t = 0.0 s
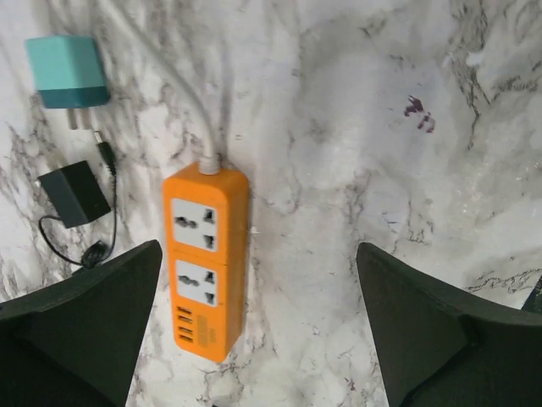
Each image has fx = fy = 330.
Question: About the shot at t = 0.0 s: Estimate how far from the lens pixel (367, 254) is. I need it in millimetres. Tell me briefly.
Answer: 133 mm, roughly.

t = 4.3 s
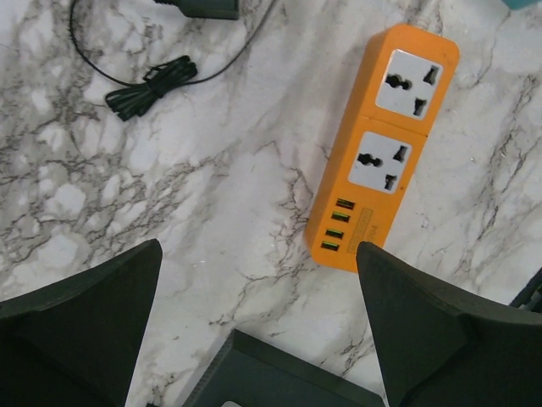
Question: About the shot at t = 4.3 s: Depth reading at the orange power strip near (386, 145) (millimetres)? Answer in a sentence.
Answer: It's about 210 mm away.

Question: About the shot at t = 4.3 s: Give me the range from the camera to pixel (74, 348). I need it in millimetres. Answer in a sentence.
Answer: It's roughly 85 mm from the lens.

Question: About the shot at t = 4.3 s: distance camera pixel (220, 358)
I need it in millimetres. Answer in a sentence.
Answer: Pixel (220, 358) sits about 272 mm away.

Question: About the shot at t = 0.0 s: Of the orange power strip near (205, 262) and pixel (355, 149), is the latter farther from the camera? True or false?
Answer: False.

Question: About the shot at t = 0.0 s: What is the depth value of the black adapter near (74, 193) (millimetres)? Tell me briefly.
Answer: 263 mm.

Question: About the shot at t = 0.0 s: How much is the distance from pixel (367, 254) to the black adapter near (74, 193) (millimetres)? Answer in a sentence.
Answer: I'd say 238 mm.

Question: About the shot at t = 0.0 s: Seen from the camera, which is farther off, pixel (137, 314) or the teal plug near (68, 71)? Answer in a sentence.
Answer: That's the teal plug near (68, 71).

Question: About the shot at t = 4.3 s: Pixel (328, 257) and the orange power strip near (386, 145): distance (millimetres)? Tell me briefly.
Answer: Around 84 mm.

